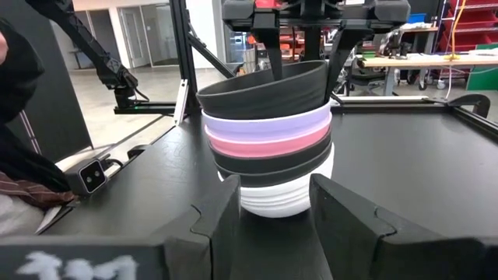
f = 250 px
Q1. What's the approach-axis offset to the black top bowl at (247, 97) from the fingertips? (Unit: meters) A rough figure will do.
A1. About 0.13 meters

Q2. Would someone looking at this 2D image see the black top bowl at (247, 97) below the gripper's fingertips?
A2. No

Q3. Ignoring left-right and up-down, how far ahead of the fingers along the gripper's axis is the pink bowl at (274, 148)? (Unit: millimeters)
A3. About 127 millimeters

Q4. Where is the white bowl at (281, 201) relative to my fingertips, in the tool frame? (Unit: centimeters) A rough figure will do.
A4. Right by 2 centimeters / down by 10 centimeters / forward by 13 centimeters

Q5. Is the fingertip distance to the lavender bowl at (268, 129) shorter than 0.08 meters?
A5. No

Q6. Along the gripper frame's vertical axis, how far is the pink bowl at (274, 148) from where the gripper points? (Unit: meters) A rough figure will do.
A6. Down by 0.03 meters

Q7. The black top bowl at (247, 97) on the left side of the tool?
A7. Yes

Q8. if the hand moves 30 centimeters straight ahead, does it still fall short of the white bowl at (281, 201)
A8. No

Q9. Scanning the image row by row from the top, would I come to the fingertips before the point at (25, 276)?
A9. Yes

